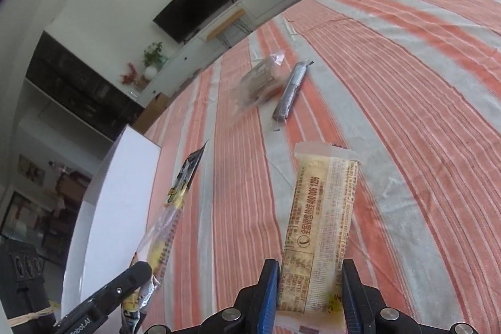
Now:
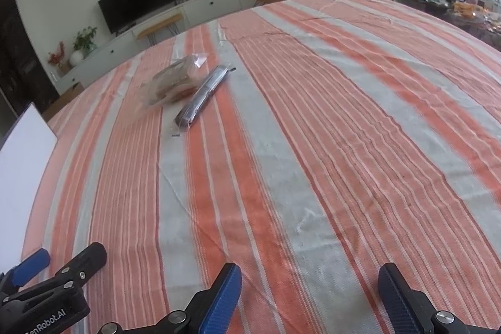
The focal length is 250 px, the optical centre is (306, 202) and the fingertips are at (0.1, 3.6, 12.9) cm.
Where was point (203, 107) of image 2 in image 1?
[293, 102]
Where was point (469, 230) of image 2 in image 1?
out of view
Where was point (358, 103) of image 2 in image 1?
[424, 78]
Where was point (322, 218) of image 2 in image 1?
[402, 184]
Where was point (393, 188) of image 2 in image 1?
[458, 154]
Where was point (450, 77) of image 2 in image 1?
out of view
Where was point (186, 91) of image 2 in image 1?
[275, 90]
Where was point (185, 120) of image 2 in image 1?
[281, 116]
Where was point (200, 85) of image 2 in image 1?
[286, 83]
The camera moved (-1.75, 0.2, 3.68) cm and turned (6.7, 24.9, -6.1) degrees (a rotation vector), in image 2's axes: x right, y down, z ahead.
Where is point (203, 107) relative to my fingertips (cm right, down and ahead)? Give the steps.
Match in image 1: (293, 102)
Lens distortion: too large to triangulate
Depth by eye ≈ 22.1 cm
Right of the camera ≈ -10.3 cm
Down from the camera ≈ -9.6 cm
Offset = (right, down, depth) - fingertips = (-10.3, -9.6, 22.1) - (0.1, 3.6, 12.9) = (-10.4, -13.2, 9.2) cm
If I closed now, would that point be between the fingertips? no
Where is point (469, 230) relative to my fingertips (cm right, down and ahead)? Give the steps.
Match in image 1: out of view, so can't triangulate
Depth by eye ≈ 12.6 cm
Right of the camera ≈ 9.8 cm
Down from the camera ≈ 1.7 cm
Offset = (right, down, depth) - fingertips = (9.8, 1.7, 12.6) - (0.1, 3.6, 12.9) = (9.7, -1.9, -0.3) cm
If I closed now, would that point be between the fingertips? no
